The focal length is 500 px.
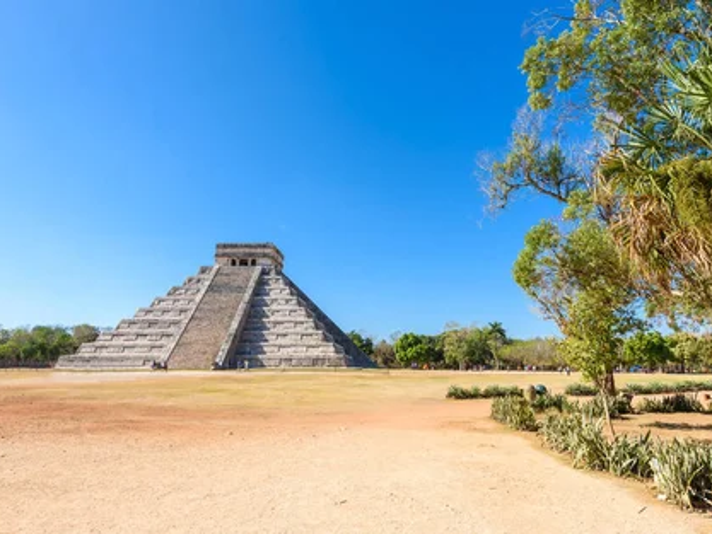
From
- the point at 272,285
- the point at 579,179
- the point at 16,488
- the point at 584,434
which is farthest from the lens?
the point at 272,285

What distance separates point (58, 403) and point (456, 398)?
1584cm

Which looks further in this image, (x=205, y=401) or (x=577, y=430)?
(x=205, y=401)

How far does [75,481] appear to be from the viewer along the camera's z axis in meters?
7.10

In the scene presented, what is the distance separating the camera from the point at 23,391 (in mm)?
21823

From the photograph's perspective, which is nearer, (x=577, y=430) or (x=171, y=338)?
(x=577, y=430)

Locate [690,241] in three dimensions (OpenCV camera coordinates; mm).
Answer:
(4328, -328, 6429)

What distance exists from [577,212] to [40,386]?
26.0 meters

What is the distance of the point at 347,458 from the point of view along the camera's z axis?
29.5ft

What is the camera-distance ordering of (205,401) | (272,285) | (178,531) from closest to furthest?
(178,531) → (205,401) → (272,285)

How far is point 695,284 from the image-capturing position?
8133mm

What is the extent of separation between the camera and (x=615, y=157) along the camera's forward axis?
6617mm

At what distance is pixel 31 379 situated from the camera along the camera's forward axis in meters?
31.9

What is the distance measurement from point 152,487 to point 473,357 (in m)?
71.8

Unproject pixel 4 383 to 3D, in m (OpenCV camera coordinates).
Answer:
(-19.82, 6.56, 28.32)

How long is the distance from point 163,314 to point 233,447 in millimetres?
45588

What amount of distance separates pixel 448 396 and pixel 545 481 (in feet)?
52.0

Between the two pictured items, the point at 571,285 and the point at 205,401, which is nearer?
the point at 571,285

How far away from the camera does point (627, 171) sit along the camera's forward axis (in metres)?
6.48

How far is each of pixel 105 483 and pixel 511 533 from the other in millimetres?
5455

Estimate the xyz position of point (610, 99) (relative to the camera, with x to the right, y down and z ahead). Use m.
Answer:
(4.39, -2.88, 8.58)

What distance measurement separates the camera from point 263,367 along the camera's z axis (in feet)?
142

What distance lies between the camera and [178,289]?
57.7m
